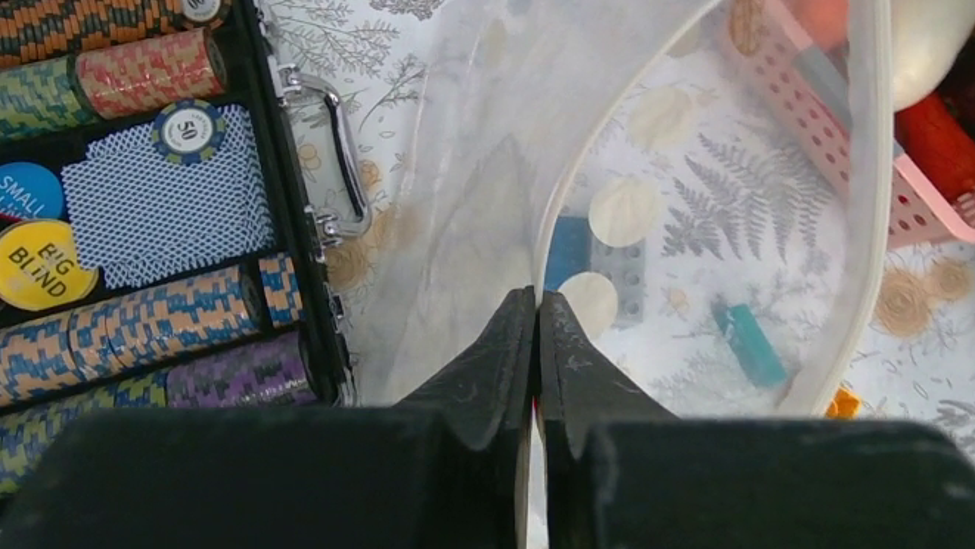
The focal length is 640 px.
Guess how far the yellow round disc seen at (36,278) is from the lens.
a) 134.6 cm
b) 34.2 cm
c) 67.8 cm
b
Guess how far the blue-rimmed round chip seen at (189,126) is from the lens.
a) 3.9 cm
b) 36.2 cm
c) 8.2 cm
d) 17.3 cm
b
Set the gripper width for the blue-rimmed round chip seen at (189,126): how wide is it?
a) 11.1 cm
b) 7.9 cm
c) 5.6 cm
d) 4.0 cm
d
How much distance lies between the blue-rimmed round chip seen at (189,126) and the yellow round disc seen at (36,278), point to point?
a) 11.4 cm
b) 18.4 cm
a
